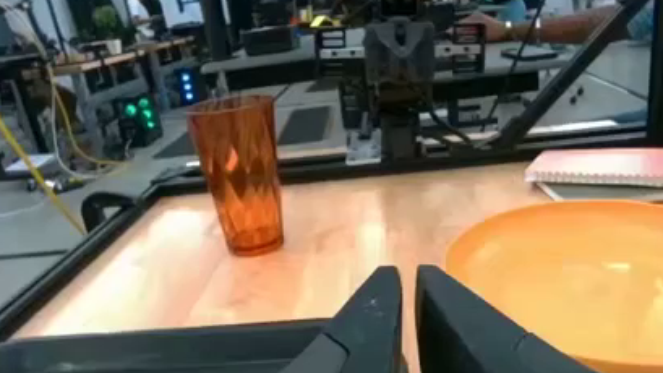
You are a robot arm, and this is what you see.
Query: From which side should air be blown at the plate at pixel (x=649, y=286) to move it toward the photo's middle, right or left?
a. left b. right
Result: b
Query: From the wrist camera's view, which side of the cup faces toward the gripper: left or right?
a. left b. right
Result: b
